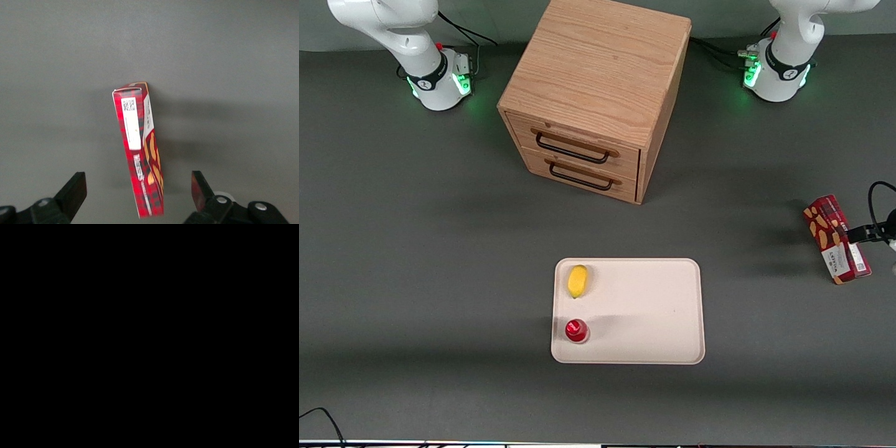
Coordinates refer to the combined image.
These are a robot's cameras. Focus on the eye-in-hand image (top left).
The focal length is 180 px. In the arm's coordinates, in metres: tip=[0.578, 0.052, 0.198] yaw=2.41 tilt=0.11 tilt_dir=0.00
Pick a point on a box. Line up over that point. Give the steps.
Box: at (139, 159)
Where the gripper would land: (150, 121)
Gap right in the picture ≈ -0.012 m
Gap up in the picture ≈ -0.036 m
Picture right, in the arm's axes = (cos(yaw), sin(yaw)) = (cos(2.41), sin(2.41)) = (-0.744, 0.668)
Picture up, in the arm's axes = (-sin(yaw), cos(yaw)) = (-0.668, -0.744)
Move = gap right × picture right + gap up × picture up = -0.012 × (-0.744, 0.668) + (-0.036) × (-0.668, -0.744) = (0.033, 0.019) m
New position = tip + move = (0.578, 0.052) + (0.033, 0.019) = (0.611, 0.071) m
Distance to move = √(0.033² + 0.019²) = 0.038 m
Already lined up (within 0.02 m)? 0.038 ≥ 0.02, so no
